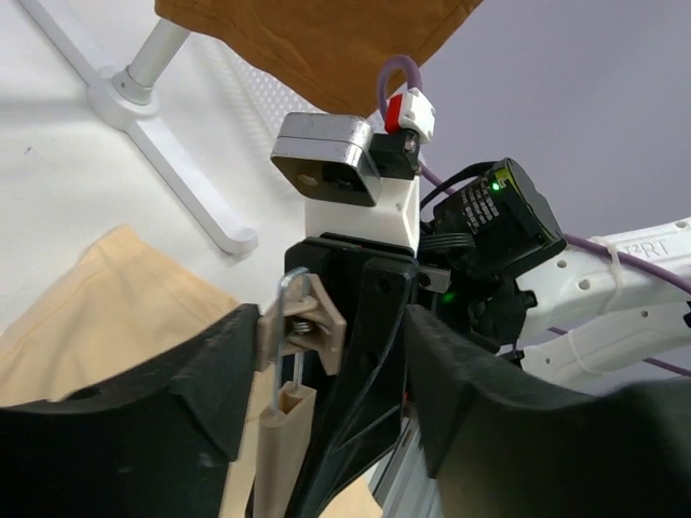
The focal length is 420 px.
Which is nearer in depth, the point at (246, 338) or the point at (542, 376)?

point at (246, 338)

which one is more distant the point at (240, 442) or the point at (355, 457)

point at (355, 457)

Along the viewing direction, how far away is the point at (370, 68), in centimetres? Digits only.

31

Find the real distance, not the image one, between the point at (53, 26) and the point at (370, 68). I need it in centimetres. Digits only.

30

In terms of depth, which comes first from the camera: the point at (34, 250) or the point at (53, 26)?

point at (34, 250)

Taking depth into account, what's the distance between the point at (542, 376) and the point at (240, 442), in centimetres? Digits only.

46

